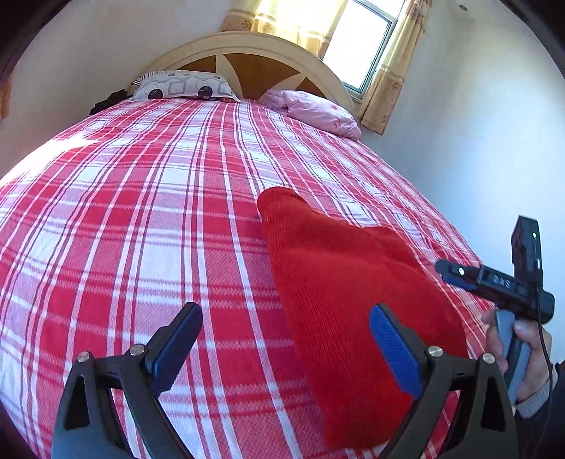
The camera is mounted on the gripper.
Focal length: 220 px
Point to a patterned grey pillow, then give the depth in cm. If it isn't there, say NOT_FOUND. x=184, y=85, 80 cm
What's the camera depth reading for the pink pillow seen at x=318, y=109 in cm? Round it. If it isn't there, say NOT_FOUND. 106 cm
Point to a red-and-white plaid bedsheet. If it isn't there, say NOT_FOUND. x=148, y=212
